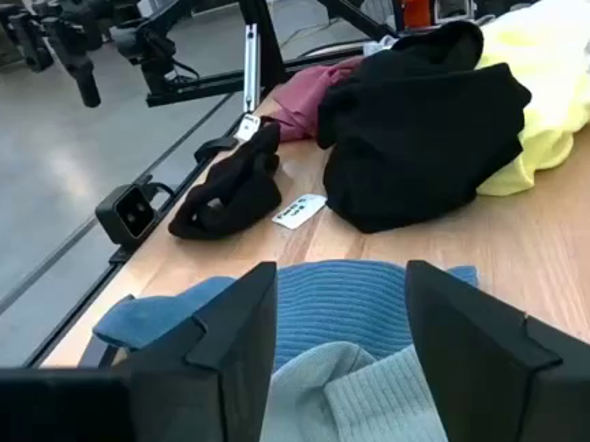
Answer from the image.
Which side of the image should the black cloth near column 421, row 118 move toward to become horizontally centred? Return JSON. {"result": "left"}
On the image's horizontal axis, does the white tag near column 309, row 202 fall left or right of the black cloth near column 421, row 118? Return JSON. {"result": "left"}
Which way, closer to the camera or farther from it, must the white tag be carried to arrive at the blue-grey cloth near column 339, row 295? Return JSON. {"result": "closer"}
Picture-wise, does getting the black cloth near column 421, row 118 to the white tag require moving it down or up? Return JSON. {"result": "down"}
What should the robot do to move the black cloth near column 421, row 118 to where the blue-grey cloth near column 339, row 295 is? Give the distances along the camera's left/right, up/down and forward/back. [mm] Count right and down and forward as positive. Return JSON. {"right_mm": -70, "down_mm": 125, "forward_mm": -63}
